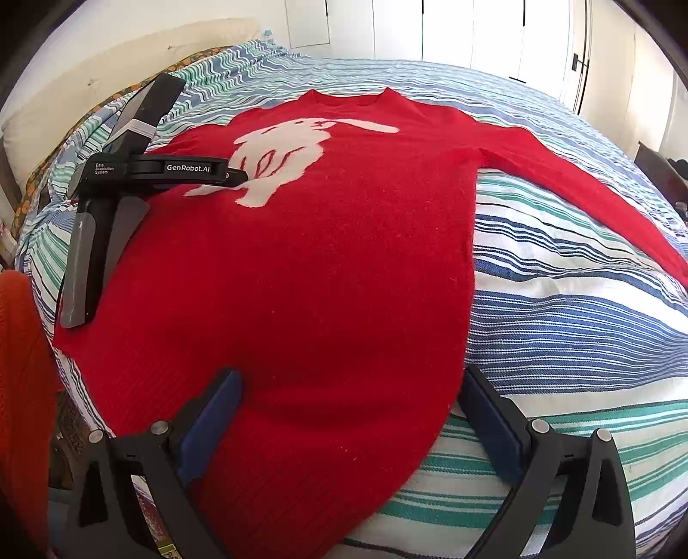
The distance from the camera to the striped bedspread located at (559, 310) is 94 millimeters.
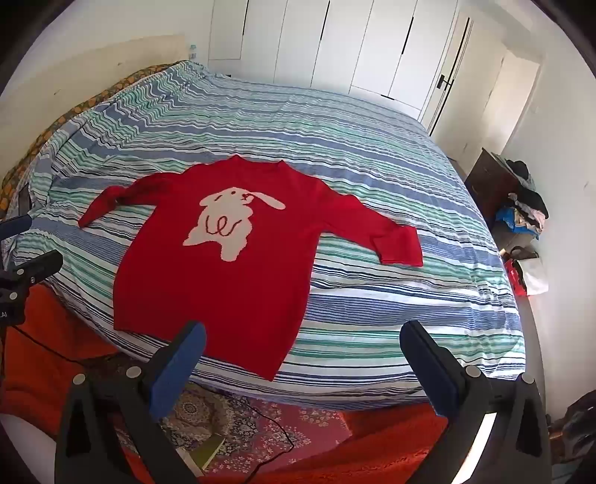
The distance from the camera to the dark cabinet located at (488, 179) is 1329 millimeters.
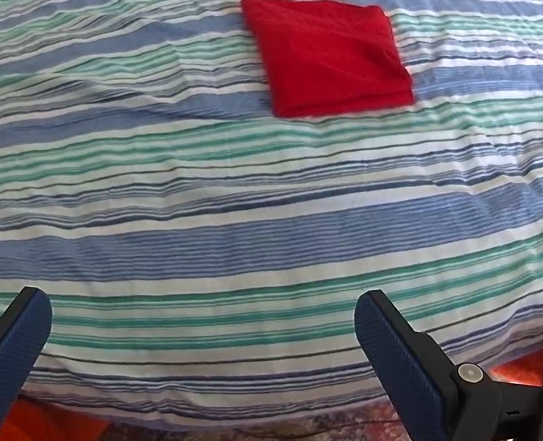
The distance from the camera to the striped bed cover located at (144, 172) is 386 millimeters.
